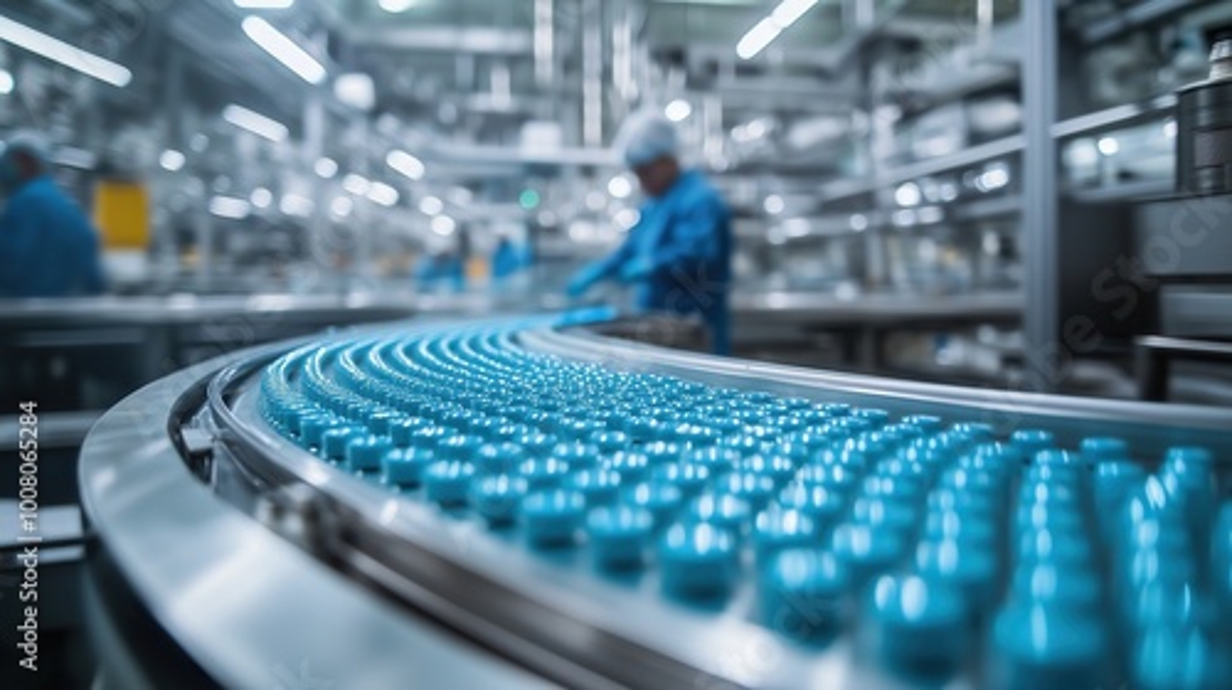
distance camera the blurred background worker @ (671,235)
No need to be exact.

3.31 metres

